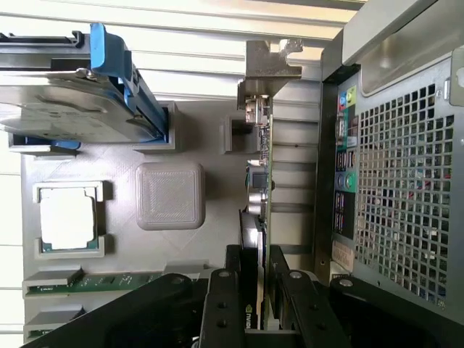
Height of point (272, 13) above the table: 0 mm
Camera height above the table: 263 mm
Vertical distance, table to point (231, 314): 181 mm
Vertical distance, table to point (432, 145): 128 mm
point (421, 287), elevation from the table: 122 mm
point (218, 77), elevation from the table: 0 mm
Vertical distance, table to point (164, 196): 142 mm
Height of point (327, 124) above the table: 16 mm
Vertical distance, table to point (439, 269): 134 mm
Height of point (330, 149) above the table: 15 mm
